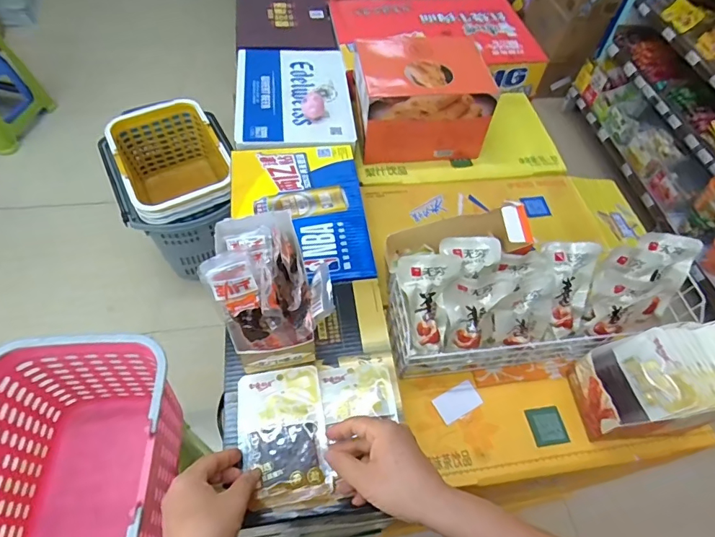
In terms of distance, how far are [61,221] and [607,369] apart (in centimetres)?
210.5

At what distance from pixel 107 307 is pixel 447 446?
1.447m

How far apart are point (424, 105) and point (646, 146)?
1547 mm

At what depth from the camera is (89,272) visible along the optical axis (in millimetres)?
1740

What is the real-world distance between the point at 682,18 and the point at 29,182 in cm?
276.1

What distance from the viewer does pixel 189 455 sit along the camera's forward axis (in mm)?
868

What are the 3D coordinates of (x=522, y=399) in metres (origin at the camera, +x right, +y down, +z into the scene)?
(0.217, 0.171, 0.582)

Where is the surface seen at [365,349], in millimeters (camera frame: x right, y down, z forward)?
(9, 100, 550)

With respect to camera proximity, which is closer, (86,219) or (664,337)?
(664,337)

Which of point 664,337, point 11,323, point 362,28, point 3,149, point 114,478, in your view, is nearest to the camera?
point 664,337

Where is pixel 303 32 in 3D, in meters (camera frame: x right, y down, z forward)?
(-0.117, -0.505, 0.952)

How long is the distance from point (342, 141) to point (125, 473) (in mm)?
751

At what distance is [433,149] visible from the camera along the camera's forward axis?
0.798m

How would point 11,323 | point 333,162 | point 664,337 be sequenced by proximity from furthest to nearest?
point 11,323, point 333,162, point 664,337

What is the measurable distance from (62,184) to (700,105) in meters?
2.640

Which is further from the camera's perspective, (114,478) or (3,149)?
(3,149)

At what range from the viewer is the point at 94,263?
177.3 centimetres

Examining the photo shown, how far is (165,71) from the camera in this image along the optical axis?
7.297 ft

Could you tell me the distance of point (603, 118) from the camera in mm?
1997

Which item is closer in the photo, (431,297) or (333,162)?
(431,297)

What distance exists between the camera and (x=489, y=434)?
554 millimetres

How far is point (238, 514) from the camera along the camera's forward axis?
1.232 ft

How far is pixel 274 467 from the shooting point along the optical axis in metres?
0.459
